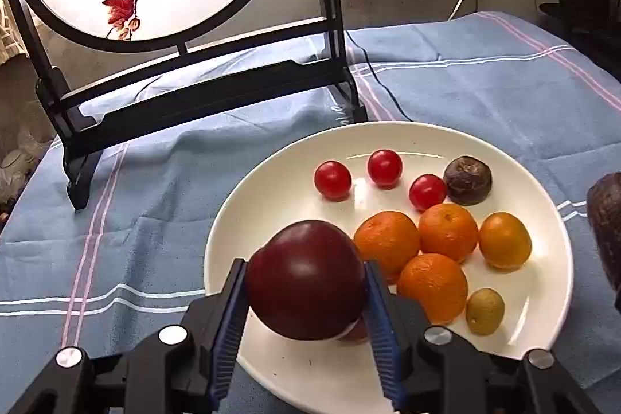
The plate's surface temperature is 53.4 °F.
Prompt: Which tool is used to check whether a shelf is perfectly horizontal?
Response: A spirit level

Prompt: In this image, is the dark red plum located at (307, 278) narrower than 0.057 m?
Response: Yes

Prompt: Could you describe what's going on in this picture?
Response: A two-fingered gripper is holding a dark red, round fruit or vegetable over a plate. The plate holds several small orange, red, brown and yellow-green items, and it rests on a cloth with striped lines. A black stand holding a round panel with a red leafy design is behind it.

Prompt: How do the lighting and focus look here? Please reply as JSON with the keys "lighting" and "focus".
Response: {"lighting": "bright enough to see clearly, with shiny highlights on the plate", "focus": "mostly sharp"}

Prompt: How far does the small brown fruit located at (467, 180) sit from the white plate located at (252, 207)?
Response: 0.170 m

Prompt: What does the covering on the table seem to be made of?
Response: It seems to be made of woven fabric.

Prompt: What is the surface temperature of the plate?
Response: 53.4 °F

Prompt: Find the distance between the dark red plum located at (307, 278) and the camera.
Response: 0.095 m

